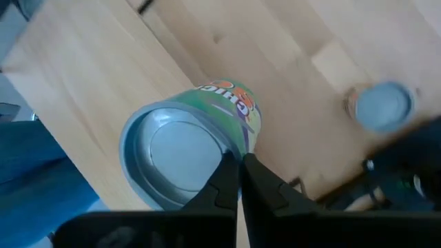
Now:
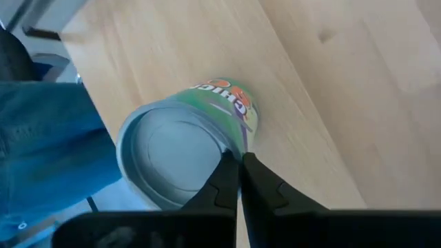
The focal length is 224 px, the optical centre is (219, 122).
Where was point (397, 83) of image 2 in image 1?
[272, 62]
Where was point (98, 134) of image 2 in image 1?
[58, 164]
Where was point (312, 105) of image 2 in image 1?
[187, 78]
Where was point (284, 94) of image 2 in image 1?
[169, 74]
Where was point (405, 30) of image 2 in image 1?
[266, 25]
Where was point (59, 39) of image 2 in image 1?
[2, 71]
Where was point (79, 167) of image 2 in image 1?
[41, 197]
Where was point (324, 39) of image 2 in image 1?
[217, 40]
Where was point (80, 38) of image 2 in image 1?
[20, 66]
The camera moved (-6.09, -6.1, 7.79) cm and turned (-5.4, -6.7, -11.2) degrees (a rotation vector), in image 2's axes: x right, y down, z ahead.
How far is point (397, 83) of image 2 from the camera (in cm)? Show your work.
Match in image 1: (272, 62)
Lens distortion: small
Without the rotation = (272, 62) rotated by (5.4, 6.7, 11.2) degrees = (316, 51)
Shift in x = 316 - 397 = -81 px
Pixels from centre = 316 - 219 = 97 px
Depth = (focal length · move right - pixels from centre · move ahead) / shift = (224 · (-6.09) - 97 · 7.79) / (-81) = (-1364.16 - 755.63) / (-81) = -2119.79 / (-81) = 26.2 cm
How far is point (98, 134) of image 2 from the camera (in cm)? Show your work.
Match in image 1: (58, 164)
Lens distortion: small
Without the rotation = (58, 164) rotated by (5.4, 6.7, 11.2) degrees = (93, 113)
Shift in y = 113 - 134 = -21 px
Pixels from centre = 113 - 122 = -9 px
Depth = (focal length · move down - pixels from centre · move ahead) / shift = (224 · (-6.1) - (-9) · 7.79) / (-21) = (-1366.4 - (-70.11)) / (-21) = -1296.29 / (-21) = 61.7 cm
